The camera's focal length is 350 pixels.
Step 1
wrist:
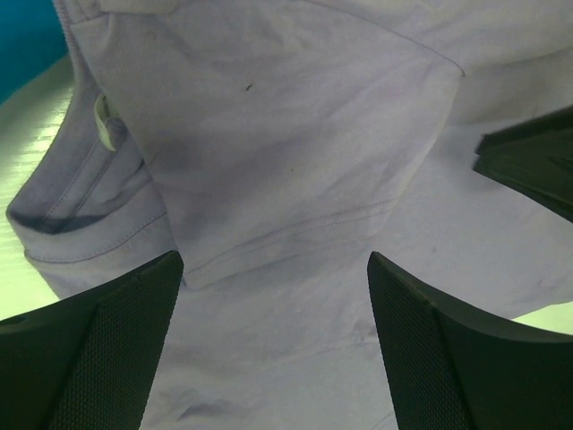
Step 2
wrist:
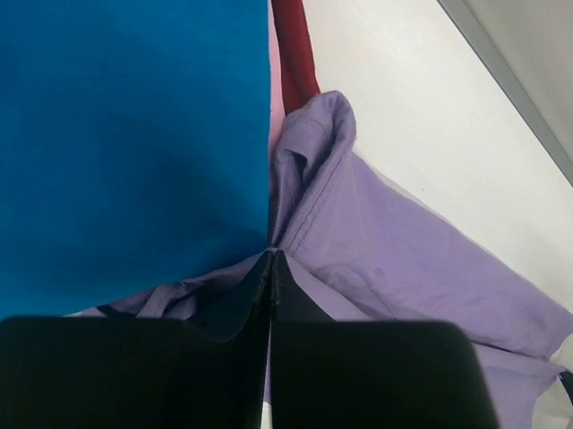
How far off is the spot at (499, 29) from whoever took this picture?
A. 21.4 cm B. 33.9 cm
B
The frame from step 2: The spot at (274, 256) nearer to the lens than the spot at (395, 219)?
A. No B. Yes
B
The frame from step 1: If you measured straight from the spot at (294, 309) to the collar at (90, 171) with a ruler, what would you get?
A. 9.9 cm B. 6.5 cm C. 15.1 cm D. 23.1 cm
C
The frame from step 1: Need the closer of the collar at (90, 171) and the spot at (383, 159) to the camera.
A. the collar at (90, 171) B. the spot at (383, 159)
A
